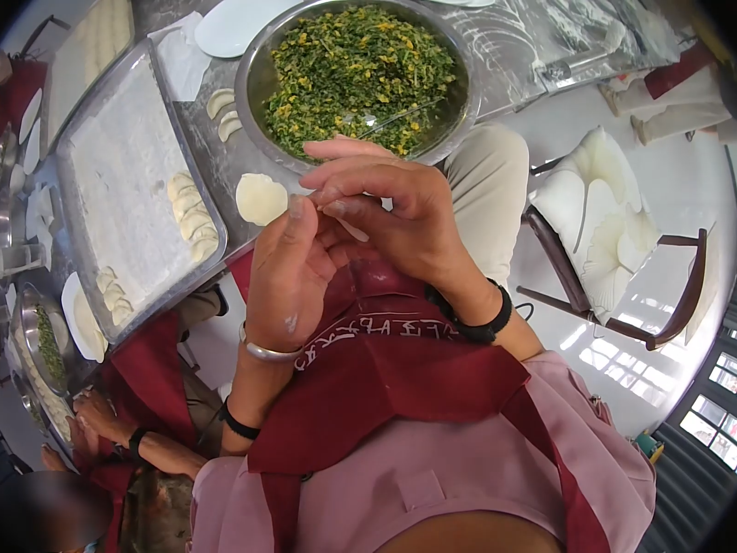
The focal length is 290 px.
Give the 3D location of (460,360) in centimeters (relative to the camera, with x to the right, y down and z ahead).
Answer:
(8.2, 7.5, 23.8)

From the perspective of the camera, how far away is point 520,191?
370 millimetres

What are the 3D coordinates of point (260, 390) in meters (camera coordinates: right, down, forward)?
(-0.096, 0.102, 0.227)

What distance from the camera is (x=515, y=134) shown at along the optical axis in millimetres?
349

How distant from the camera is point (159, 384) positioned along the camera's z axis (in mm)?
485

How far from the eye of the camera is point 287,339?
0.20 m

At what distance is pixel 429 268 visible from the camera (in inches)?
8.03

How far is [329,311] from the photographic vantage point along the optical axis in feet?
1.36

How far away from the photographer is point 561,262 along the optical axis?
57.0cm

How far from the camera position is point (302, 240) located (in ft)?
0.57

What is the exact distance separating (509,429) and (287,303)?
183mm

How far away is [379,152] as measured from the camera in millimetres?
199

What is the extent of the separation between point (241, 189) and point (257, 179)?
0.03 m

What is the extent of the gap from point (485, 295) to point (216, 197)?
14.41 inches

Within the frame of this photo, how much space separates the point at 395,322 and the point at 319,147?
215mm

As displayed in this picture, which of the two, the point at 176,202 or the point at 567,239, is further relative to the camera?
the point at 567,239

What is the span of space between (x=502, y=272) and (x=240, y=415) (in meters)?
0.41

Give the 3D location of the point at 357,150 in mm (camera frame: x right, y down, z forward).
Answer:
(-8, -94, 198)

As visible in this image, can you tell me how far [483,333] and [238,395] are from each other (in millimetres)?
240
